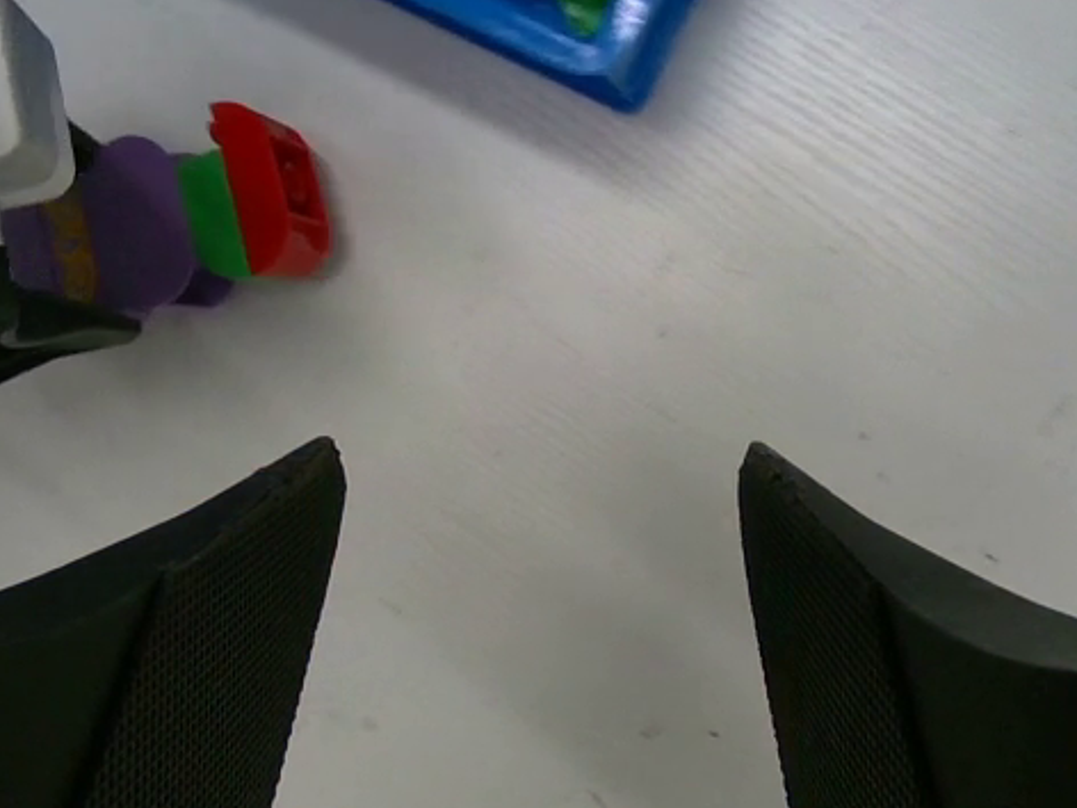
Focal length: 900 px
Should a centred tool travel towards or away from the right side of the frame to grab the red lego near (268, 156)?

away from

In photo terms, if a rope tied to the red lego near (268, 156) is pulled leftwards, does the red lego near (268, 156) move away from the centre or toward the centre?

away from the centre

